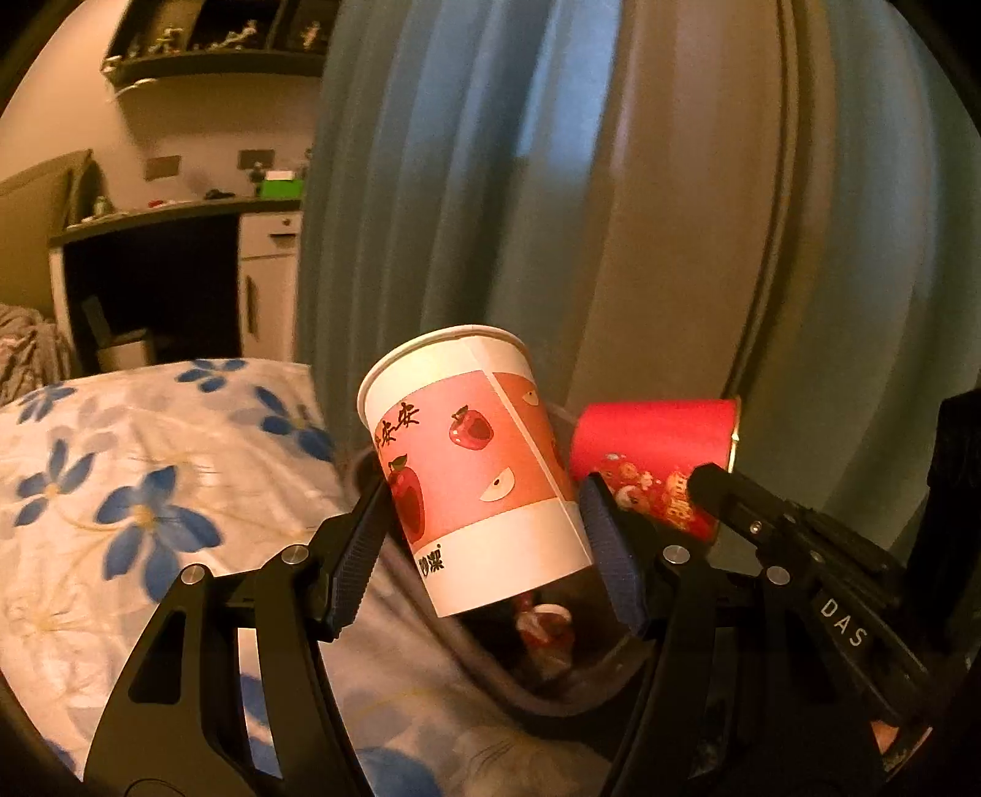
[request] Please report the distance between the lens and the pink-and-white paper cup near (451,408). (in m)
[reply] 0.106 m
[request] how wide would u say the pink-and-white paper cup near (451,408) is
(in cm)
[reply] 5.3 cm
